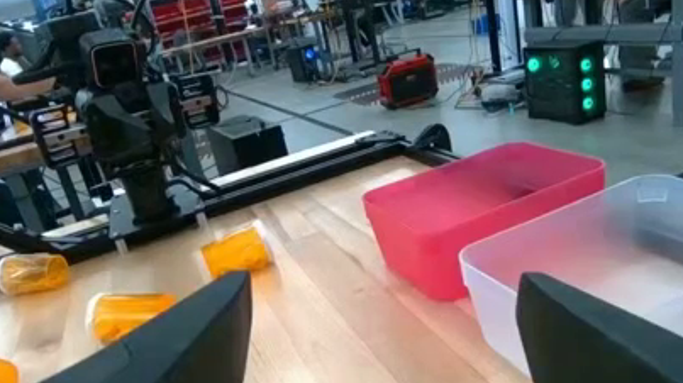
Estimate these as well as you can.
viewer distance to the point at <427, 34> (inches) ... 219.7
Euclidean the point at <9, 316>–the point at <358, 336> (inches) ... 16.7
depth of the point at <358, 336> (inches) ... 17.0
the point at <317, 280> camera distance (inches) ... 21.1
distance from the point at <427, 34> to the point at <644, 253> (inches) ... 213.6
Euclidean the point at <317, 280>–the point at <322, 77> (inches) ... 200.6
